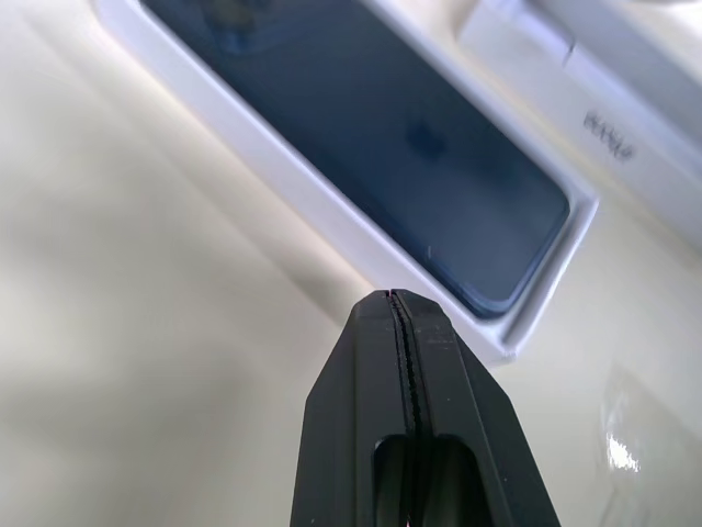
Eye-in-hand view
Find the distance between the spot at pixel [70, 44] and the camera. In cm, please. 13.3 cm.
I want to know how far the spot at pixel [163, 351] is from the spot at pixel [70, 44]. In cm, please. 10.2 cm.
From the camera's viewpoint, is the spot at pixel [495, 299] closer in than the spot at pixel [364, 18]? Yes.
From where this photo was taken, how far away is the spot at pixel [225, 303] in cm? 11.8 cm.
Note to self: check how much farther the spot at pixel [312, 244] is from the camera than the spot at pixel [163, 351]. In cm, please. 2.7 cm.
